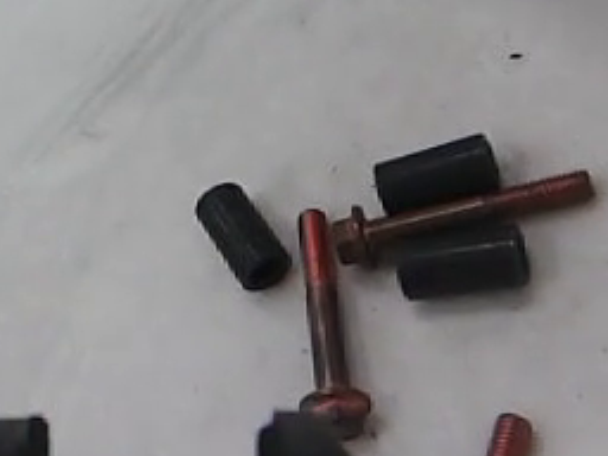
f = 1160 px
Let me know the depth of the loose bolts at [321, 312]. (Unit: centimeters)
The loose bolts at [321, 312] sits about 35.1 cm away.

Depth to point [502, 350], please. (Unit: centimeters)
Looks like 33.6 cm.

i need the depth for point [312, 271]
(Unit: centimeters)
About 35.9 cm from the camera.

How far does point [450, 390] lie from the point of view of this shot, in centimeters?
Somewhere near 33.6 cm.

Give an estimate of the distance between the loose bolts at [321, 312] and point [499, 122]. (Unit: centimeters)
8.1 cm or so.

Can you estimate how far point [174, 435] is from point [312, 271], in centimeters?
Close to 6.6 cm.

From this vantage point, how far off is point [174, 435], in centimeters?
That's 36.0 cm.

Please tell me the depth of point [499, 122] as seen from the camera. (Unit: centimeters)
Its depth is about 36.5 cm.

